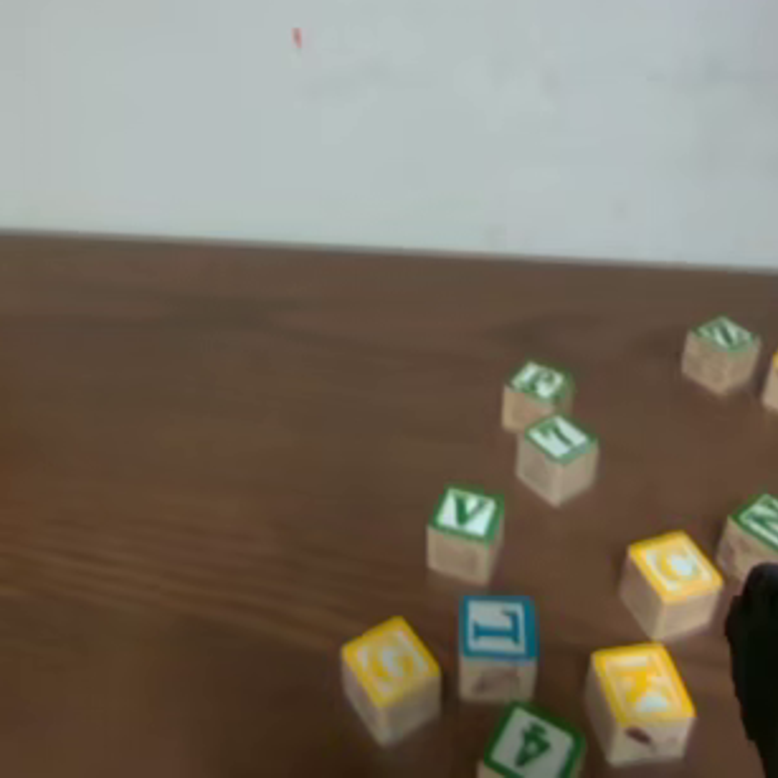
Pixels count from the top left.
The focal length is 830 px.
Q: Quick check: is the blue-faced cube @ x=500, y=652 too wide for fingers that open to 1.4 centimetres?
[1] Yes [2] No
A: [1] Yes
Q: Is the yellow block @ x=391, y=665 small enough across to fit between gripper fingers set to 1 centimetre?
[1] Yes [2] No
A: [2] No
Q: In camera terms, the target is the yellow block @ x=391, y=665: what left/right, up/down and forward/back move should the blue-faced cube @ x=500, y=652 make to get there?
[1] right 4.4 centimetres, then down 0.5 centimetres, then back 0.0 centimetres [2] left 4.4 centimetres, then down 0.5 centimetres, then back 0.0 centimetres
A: [2] left 4.4 centimetres, then down 0.5 centimetres, then back 0.0 centimetres
